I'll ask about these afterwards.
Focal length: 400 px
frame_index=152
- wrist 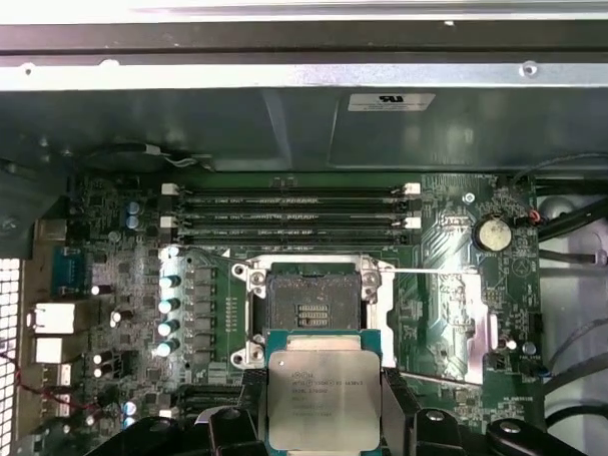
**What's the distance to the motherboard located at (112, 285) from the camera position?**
Approx. 25.3 cm.

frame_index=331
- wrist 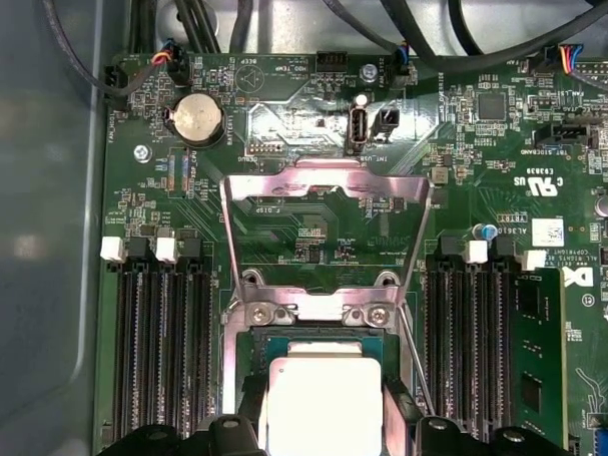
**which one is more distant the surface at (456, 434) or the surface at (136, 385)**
The surface at (136, 385).

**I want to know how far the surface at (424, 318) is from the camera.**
Approx. 15.9 cm.

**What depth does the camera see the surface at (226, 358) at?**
Approx. 15.8 cm.

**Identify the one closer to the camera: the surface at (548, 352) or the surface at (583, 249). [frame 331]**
The surface at (548, 352).

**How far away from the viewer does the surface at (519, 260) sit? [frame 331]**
Approx. 15.3 cm.

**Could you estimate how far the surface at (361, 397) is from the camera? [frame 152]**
Approx. 15.0 cm.

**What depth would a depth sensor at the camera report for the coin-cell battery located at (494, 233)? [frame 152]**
Approx. 24.7 cm.

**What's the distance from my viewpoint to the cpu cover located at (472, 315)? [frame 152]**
Approx. 20.7 cm.

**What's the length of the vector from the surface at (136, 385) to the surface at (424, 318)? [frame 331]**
Approx. 11.8 cm.

